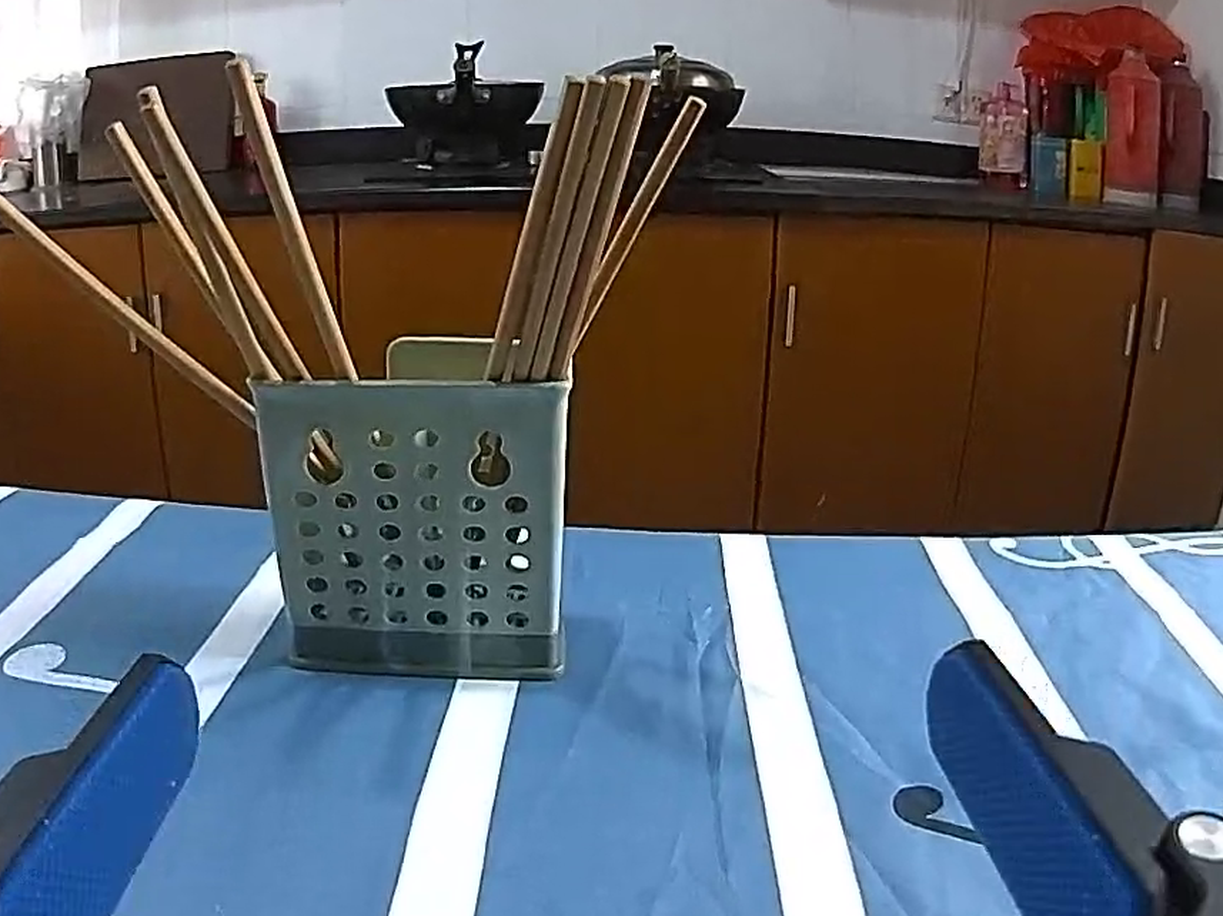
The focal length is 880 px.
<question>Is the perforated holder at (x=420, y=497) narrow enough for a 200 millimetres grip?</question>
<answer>yes</answer>
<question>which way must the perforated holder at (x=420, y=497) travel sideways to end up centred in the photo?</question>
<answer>right</answer>
